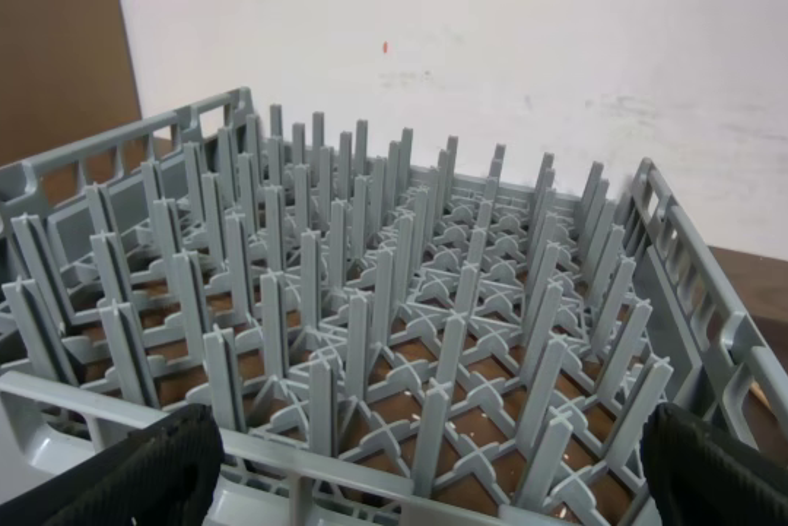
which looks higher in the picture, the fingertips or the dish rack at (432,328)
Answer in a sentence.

In the picture, the dish rack at (432,328) appears higher than the fingertips.

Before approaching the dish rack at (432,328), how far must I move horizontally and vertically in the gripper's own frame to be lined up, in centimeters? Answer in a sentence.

To line the gripper up with the dish rack at (432,328) in its own frame, it should move 0.5 centimeters to the right and 12.5 centimeters down.

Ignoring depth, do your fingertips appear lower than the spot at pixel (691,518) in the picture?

No.

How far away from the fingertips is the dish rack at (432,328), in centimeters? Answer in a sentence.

The separation between the fingertips and the dish rack at (432,328) measures 25.6 centimeters.

